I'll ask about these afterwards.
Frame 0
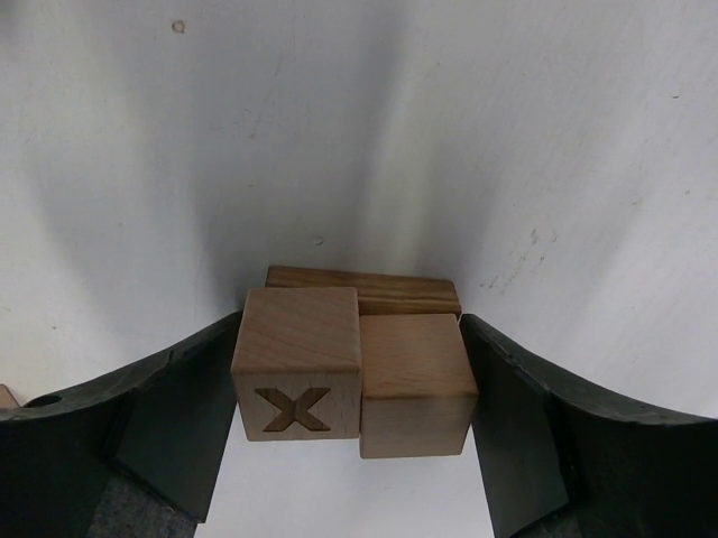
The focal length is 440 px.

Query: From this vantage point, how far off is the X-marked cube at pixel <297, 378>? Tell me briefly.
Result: That's 10 centimeters.
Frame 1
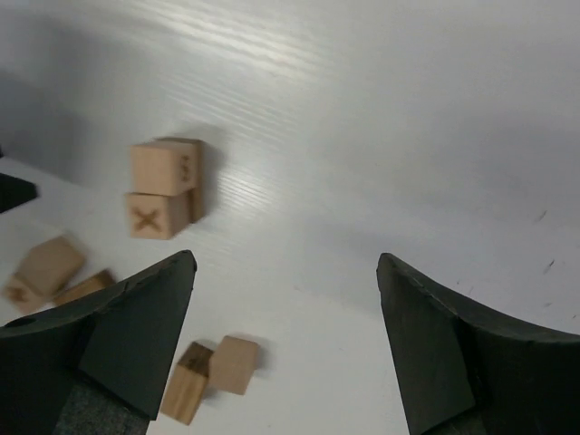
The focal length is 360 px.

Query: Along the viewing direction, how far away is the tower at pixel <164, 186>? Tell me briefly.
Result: About 22 centimeters.
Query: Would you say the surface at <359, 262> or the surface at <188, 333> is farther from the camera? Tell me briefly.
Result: The surface at <188, 333> is the farther one.
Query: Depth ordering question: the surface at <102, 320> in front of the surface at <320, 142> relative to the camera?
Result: yes
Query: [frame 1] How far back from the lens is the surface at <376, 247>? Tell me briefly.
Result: Its depth is about 25 centimeters.
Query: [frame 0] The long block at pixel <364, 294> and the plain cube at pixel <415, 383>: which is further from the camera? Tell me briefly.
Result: The long block is further away.
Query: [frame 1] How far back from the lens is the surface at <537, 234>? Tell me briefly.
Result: Around 23 centimeters.
